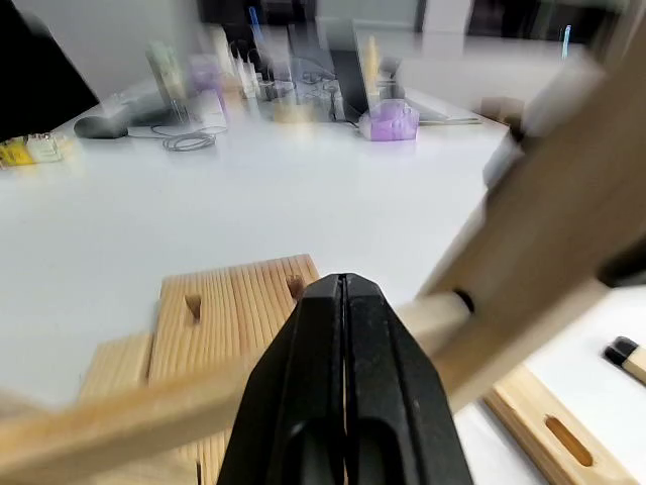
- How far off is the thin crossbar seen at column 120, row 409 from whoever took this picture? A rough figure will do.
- Around 0.07m
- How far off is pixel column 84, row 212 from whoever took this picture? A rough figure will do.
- Around 0.40m
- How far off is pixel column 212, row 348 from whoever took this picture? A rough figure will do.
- Around 0.22m
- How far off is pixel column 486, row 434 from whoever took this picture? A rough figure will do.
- Around 0.20m
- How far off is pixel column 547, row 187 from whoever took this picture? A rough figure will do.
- Around 0.09m
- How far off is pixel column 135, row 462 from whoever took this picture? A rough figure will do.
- Around 0.08m
